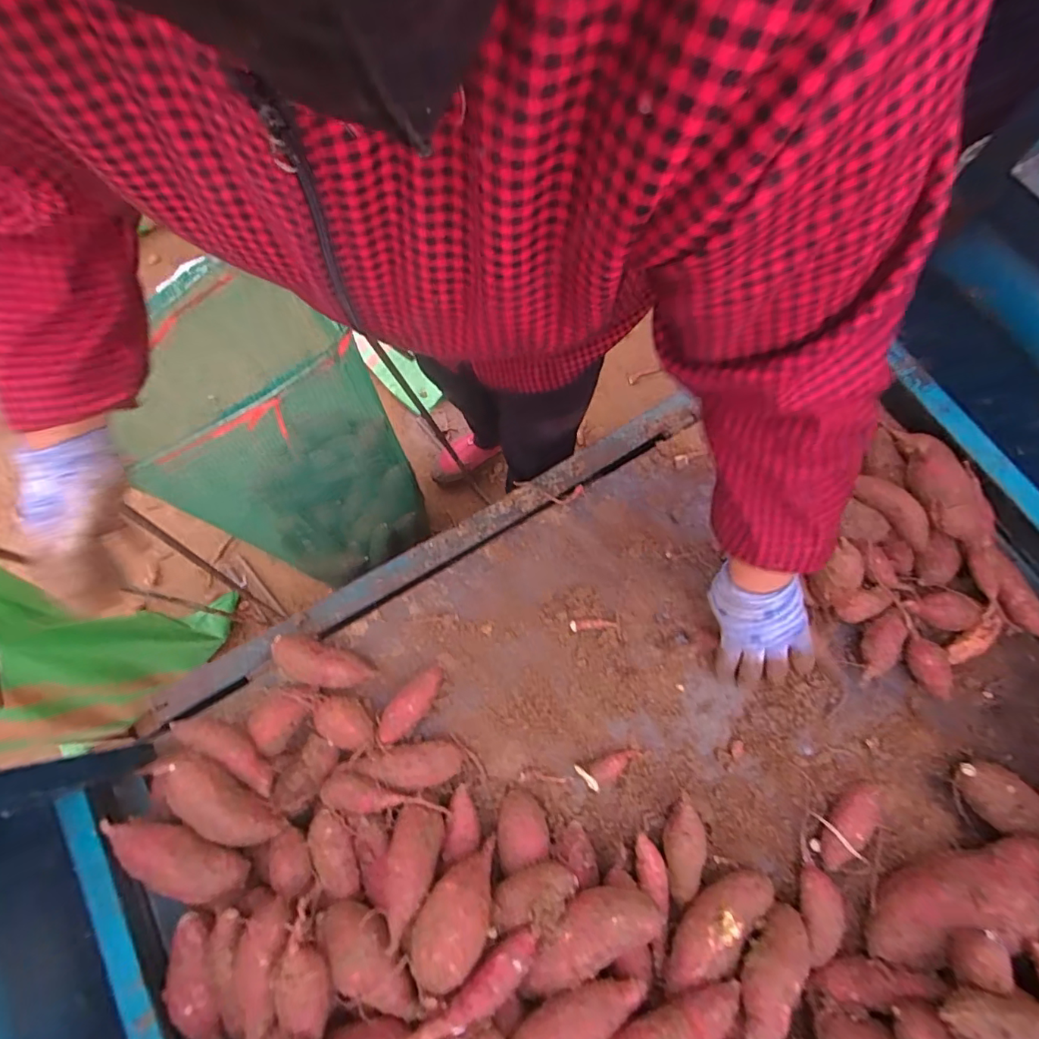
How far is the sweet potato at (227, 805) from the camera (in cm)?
49.1
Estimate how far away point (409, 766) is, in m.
0.537
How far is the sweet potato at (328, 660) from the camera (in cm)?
59.0
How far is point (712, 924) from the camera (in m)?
0.468
